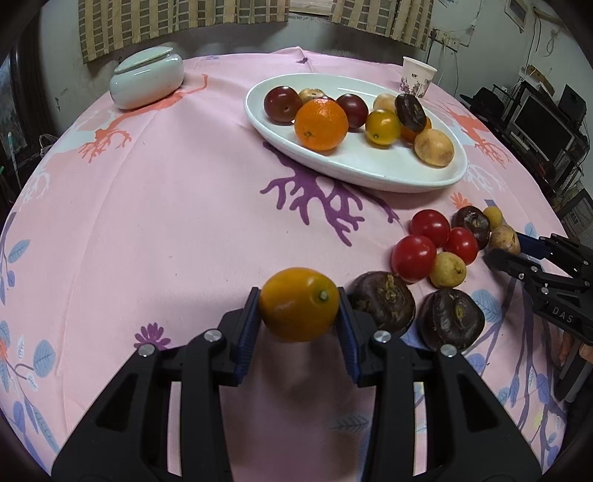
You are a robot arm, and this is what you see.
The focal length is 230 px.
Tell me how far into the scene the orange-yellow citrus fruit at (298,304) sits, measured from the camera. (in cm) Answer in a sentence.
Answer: It's roughly 9.6 centimeters from the lens.
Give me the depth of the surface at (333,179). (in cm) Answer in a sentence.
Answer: The depth is 16.8 centimeters.
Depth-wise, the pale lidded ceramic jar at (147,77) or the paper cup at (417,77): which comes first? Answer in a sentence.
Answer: That's the pale lidded ceramic jar.
